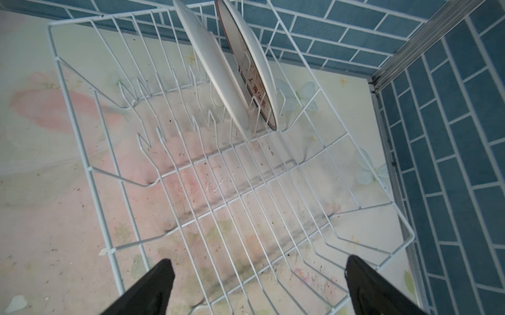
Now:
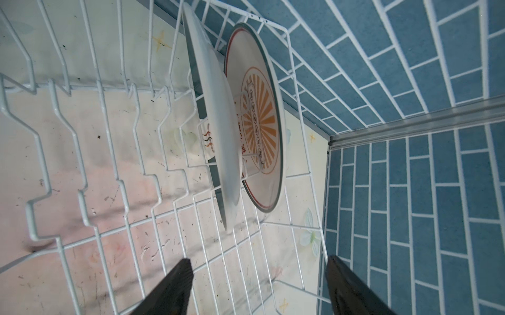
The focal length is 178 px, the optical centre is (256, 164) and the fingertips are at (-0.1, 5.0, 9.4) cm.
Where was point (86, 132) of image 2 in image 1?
[164, 119]
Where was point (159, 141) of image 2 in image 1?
[202, 115]
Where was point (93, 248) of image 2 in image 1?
[178, 183]
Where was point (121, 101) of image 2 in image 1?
[178, 98]
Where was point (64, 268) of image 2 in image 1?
[166, 195]
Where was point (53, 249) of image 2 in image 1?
[159, 182]
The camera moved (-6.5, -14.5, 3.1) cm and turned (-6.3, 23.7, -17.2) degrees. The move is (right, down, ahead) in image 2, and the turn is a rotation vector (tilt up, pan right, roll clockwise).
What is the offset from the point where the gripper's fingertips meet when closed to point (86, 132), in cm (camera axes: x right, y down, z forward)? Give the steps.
In image 1: (164, 119)
Lens distortion: small
Corrected for the turn = (164, 119) rotated by (6.3, -23.7, 17.2) degrees = (61, 23)
Disparity in y = 23 - 132 = -109 px
Pixels from centre = 23 - 164 = -141 px
Depth = (focal length * move down - pixels from centre * move ahead) / disparity = (178 * (-14.5) - (-141) * 3.1) / (-109) = (-2581 - (-437.1)) / (-109) = -2143.9 / (-109) = 19.7 cm
Right of the camera = (x - centre x) * depth / focal length = (86 - 256) * 19.7 / 178 = -18.8 cm
Down from the camera = (y - centre y) * depth / focal length = (132 - 164) * 19.7 / 178 = -3.5 cm
From the fingertips = (right, down, depth) - fingertips = (-18.8, -3.5, 19.7) - (-0.1, 5.0, 9.4) = (-18.7, -8.5, 10.3) cm
Would the fingertips close on that exact spot? no
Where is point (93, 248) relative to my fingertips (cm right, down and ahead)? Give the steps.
In image 1: (178, 183)
Lens distortion: small
Corrected for the turn = (178, 183) rotated by (6.3, -23.7, 17.2) degrees = (64, 120)
Disparity in y = 120 - 248 = -128 px
Pixels from centre = 120 - 164 = -44 px
Depth = (focal length * move down - pixels from centre * move ahead) / disparity = (178 * (-14.5) - (-44) * 3.1) / (-128) = (-2581 - (-136.4)) / (-128) = -2444.6 / (-128) = 19.1 cm
Right of the camera ~ -17.6 cm
Down from the camera ~ 8.4 cm
From the fingertips = (right, down, depth) - fingertips = (-17.6, 8.4, 19.1) - (-0.1, 5.0, 9.4) = (-17.5, 3.4, 9.7) cm
Would the fingertips close on that exact spot? no
